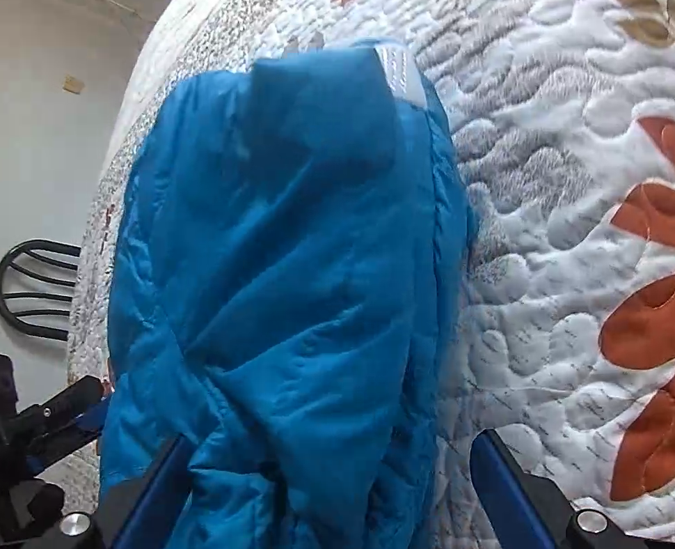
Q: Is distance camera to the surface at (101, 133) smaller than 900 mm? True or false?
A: false
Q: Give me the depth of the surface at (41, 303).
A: 115.3 cm
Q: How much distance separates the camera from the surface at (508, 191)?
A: 15.7 cm
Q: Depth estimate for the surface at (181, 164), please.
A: 15.3 cm
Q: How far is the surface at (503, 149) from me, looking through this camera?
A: 16.0 cm
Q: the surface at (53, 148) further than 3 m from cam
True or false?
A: false
